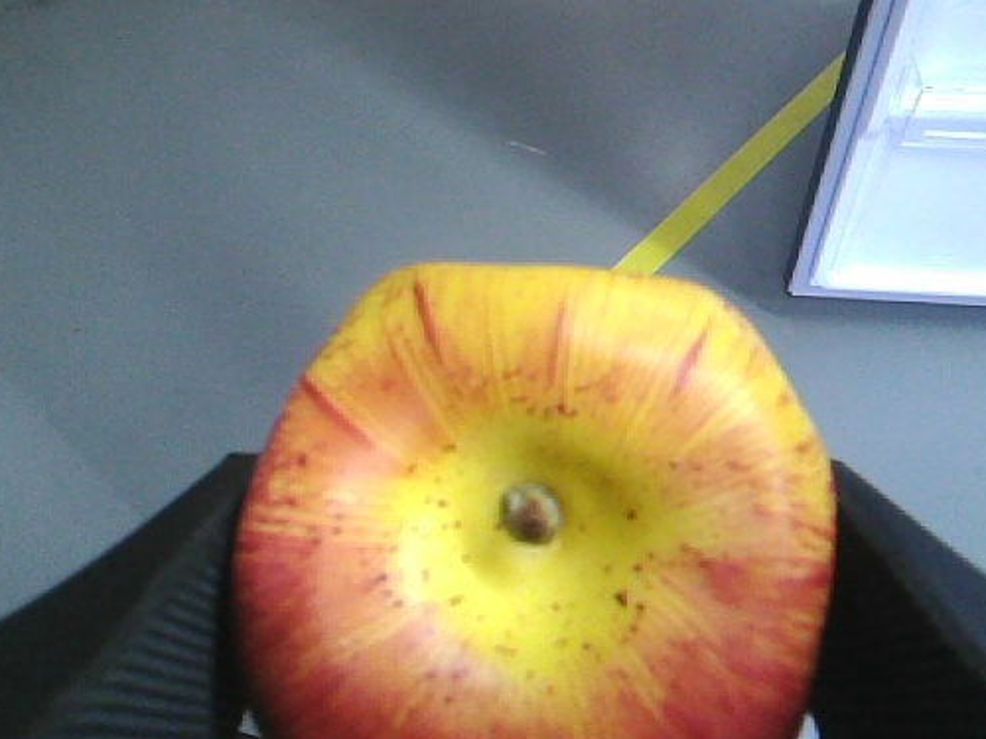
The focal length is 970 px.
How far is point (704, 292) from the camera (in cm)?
11.1
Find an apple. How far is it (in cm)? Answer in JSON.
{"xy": [535, 540], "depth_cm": 10.2}
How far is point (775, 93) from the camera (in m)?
1.73
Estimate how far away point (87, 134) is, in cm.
172.2
